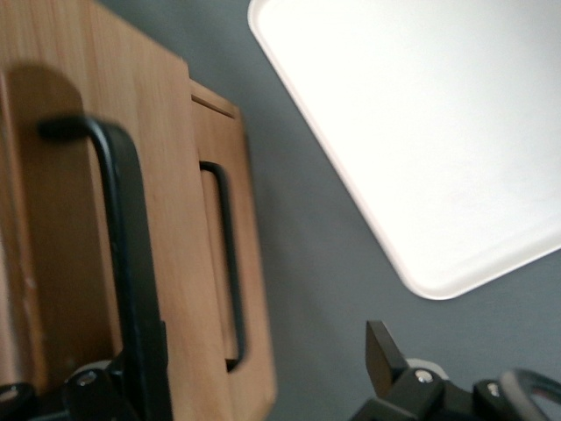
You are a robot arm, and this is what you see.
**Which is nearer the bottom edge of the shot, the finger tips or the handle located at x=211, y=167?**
the finger tips

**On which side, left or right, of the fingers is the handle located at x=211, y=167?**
left

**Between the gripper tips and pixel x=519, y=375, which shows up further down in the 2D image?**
pixel x=519, y=375

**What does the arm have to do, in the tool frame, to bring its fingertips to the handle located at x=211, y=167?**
left: 5.1 cm, up: 7.3 cm, forward: 13.2 cm

